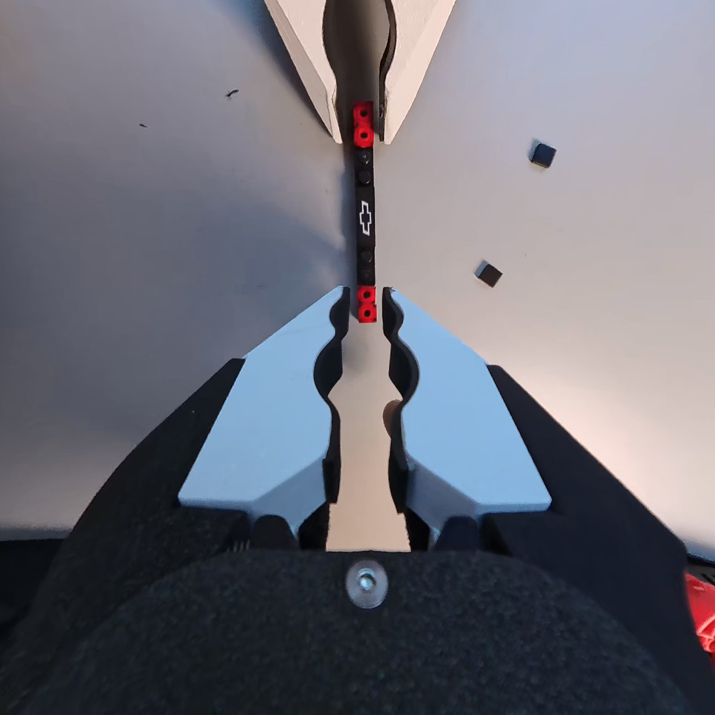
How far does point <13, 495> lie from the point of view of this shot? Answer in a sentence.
Along the camera's viewing axis, point <13, 495> is 18.1 centimeters out.

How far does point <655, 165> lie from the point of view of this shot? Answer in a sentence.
Along the camera's viewing axis, point <655, 165> is 15.6 centimeters out.

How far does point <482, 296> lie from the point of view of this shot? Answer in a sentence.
Along the camera's viewing axis, point <482, 296> is 16.8 centimeters out.

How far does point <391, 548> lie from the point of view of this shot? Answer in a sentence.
Along the camera's viewing axis, point <391, 548> is 19.9 centimeters out.

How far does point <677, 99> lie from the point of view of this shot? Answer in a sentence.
Along the camera's viewing axis, point <677, 99> is 14.9 centimeters out.

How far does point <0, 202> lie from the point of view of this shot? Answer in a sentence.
Along the camera's viewing axis, point <0, 202> is 14.9 centimeters out.

